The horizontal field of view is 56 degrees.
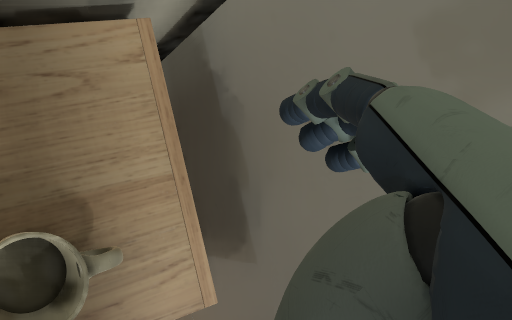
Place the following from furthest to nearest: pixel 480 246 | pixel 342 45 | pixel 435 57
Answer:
pixel 342 45 > pixel 435 57 > pixel 480 246

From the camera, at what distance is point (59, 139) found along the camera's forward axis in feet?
1.548

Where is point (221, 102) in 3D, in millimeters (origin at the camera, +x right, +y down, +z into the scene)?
(-42, -70, 592)

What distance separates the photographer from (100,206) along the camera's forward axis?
1.585 ft

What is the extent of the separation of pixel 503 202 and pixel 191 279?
0.479 m

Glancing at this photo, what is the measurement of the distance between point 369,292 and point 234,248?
580 millimetres

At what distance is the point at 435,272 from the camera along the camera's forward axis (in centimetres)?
7.2

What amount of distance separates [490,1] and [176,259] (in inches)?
14.83

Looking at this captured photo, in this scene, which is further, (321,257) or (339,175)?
(339,175)

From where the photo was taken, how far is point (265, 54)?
0.486 metres

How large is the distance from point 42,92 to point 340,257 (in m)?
0.453

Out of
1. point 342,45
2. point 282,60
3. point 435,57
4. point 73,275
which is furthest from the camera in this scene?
point 282,60

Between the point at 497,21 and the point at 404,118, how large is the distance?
8.44 inches

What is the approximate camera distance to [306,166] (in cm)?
46.5

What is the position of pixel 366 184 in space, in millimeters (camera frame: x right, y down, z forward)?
(90, 20, 397)

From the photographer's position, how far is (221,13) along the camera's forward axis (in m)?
0.546

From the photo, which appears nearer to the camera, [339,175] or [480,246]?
[480,246]

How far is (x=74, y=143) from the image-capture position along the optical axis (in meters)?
0.478

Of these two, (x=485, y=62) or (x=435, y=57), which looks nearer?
(x=485, y=62)

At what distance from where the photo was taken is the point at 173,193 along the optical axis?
1.706 ft

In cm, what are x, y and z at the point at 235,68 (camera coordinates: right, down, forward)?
(-2.3, -10.2, 54.5)

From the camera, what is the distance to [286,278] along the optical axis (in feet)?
1.783

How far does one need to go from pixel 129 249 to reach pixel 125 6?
0.278 m
